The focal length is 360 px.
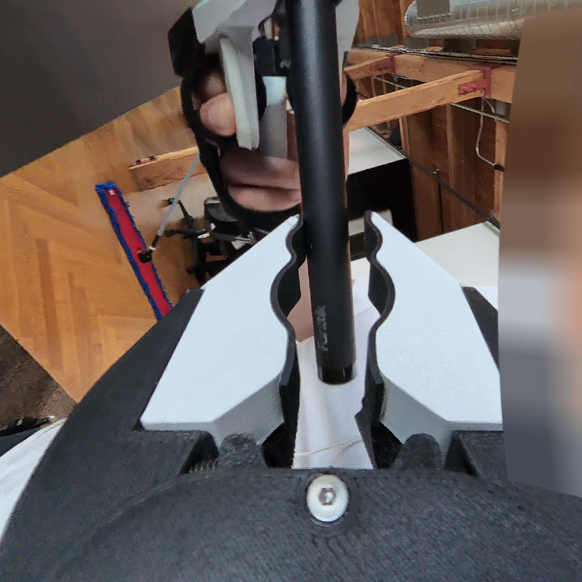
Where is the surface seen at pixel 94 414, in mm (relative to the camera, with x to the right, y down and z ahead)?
(-35, 21, 74)

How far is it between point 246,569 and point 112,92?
11.59 inches

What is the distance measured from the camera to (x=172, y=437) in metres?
0.07

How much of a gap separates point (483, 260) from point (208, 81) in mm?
3253

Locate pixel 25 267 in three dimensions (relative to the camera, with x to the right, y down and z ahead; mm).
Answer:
(-1062, -120, 1627)

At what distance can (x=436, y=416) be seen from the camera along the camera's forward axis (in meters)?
0.06

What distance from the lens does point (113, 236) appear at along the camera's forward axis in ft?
7.62

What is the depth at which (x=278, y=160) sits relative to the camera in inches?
7.62

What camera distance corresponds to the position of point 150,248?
6.80 inches

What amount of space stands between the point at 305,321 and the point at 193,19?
1.058ft

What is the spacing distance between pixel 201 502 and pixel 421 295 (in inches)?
2.49

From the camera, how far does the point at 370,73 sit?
4308mm

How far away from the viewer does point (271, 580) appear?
0.158 ft

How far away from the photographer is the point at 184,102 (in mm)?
162

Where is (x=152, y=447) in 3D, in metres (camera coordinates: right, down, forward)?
(-0.022, 0.025, 0.068)

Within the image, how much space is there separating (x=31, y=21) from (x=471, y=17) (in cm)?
311.1

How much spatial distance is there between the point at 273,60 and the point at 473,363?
188mm

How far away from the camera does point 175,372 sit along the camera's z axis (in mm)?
79
